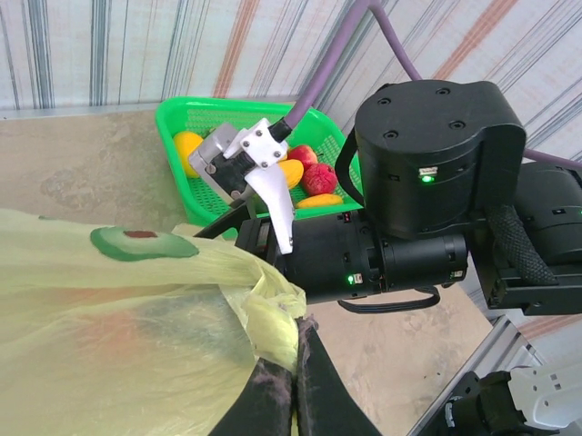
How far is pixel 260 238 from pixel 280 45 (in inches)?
28.13

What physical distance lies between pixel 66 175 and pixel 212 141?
44.1 cm

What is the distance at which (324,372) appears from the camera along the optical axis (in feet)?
0.234

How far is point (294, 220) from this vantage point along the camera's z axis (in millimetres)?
229

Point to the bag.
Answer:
(272, 312)

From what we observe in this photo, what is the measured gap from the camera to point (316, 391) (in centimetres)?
6.5

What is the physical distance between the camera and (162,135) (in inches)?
20.64

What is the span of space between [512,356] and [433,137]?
0.750m

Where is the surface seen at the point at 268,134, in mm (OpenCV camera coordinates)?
(-9, -40, 175)

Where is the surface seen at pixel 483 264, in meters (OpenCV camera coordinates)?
(0.112, 0.028, 0.200)

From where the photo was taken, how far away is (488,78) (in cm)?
68.8

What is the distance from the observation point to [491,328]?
72.8 centimetres

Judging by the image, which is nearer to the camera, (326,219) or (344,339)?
(326,219)

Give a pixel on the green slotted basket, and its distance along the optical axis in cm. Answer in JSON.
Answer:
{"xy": [182, 113], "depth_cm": 59.6}

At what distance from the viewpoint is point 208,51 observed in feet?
2.323

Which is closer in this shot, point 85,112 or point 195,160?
point 195,160

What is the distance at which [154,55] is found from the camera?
64.7cm

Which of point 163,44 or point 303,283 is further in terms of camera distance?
point 163,44

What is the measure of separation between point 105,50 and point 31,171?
0.779 feet
